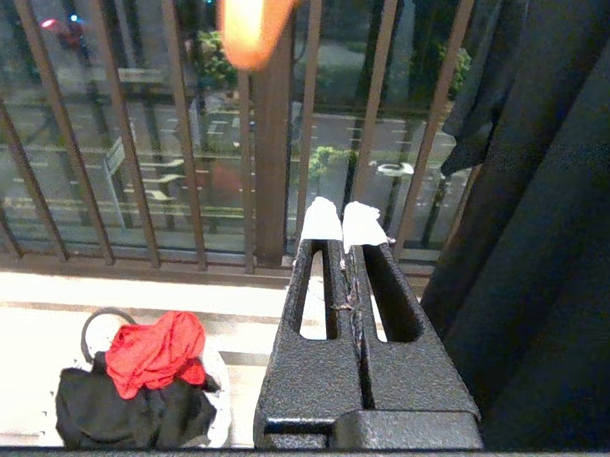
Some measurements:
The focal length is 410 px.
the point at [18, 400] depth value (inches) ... 46
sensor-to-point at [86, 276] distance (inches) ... 46
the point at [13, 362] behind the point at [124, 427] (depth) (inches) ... 17
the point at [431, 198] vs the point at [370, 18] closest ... point at [370, 18]
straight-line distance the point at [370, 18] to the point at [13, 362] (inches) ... 55
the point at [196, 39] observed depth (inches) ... 31
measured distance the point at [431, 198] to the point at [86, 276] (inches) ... 39
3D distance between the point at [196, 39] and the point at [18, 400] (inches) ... 44
